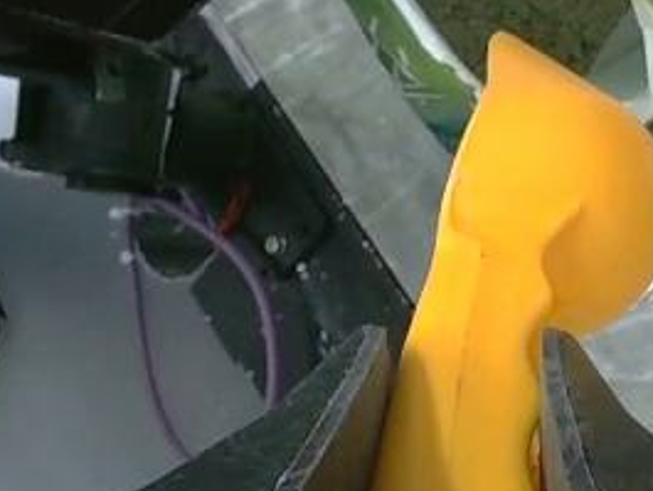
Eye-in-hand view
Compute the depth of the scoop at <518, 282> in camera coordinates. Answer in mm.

152 millimetres.

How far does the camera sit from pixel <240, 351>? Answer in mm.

630 millimetres.

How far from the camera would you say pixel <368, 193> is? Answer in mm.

581 millimetres.

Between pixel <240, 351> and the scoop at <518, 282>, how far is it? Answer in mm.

489 millimetres.

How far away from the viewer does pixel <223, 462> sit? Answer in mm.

95 millimetres.

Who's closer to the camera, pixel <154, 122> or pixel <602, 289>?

Pixel <602, 289>.

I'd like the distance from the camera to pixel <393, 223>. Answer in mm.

568 millimetres.

